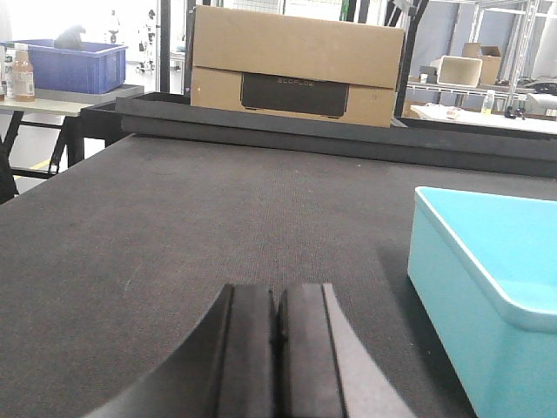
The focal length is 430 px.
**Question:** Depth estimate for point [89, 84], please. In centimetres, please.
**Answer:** Maybe 149.4 centimetres.

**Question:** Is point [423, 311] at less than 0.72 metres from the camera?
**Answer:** yes

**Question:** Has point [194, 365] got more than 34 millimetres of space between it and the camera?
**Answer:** yes

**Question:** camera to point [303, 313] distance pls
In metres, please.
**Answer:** Looks like 0.093 metres.

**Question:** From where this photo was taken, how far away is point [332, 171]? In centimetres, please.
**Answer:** Somewhere near 85.7 centimetres.

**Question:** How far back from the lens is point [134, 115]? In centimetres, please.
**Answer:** About 96.3 centimetres from the camera.

